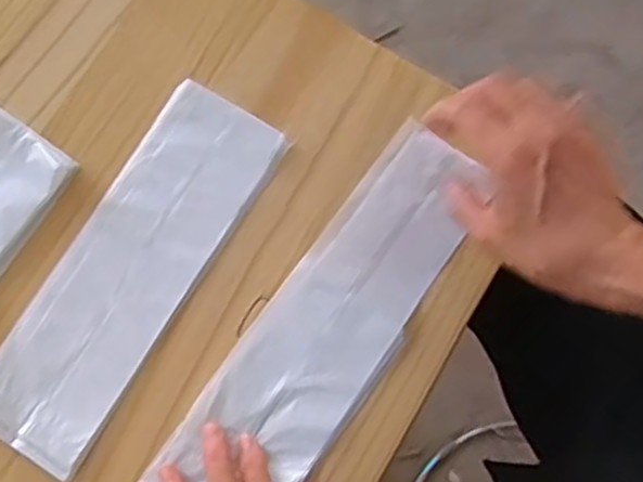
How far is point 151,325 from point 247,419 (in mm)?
85

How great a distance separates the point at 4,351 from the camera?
458mm

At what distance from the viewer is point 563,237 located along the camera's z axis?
0.397 meters

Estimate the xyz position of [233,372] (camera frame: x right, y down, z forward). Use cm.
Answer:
(-5.4, 8.0, 47.0)

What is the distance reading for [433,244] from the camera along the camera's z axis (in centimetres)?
51.2

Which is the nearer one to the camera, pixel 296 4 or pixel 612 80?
pixel 296 4

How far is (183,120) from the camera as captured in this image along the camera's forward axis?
0.504 m

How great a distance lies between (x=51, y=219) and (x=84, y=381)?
10.8 cm

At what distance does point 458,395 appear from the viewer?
959mm

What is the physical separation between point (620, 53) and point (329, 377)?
2.577ft

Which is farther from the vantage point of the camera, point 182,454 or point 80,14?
point 80,14

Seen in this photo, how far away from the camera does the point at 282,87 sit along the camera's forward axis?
0.512m

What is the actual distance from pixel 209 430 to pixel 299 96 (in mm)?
223

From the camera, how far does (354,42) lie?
20.70 inches

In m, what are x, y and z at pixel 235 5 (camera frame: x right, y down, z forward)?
(-0.059, -0.161, 0.517)

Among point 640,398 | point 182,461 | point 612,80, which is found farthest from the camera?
point 612,80

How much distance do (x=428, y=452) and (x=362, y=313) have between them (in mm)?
527

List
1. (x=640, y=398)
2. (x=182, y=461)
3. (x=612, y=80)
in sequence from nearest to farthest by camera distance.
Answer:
(x=182, y=461), (x=640, y=398), (x=612, y=80)

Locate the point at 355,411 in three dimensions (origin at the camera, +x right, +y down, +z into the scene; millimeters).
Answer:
(20, 105, 480)

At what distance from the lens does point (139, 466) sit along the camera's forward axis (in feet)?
1.531

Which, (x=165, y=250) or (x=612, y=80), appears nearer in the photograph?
(x=165, y=250)

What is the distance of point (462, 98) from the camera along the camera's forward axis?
1.429 feet

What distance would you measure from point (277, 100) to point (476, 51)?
65.8cm
